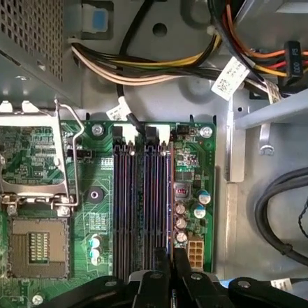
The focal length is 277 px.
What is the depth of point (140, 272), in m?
0.128
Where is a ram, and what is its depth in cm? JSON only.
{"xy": [169, 202], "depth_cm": 18.0}
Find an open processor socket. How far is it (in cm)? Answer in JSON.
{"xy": [35, 243], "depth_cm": 18.7}
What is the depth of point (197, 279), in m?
0.114
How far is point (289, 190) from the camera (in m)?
0.202
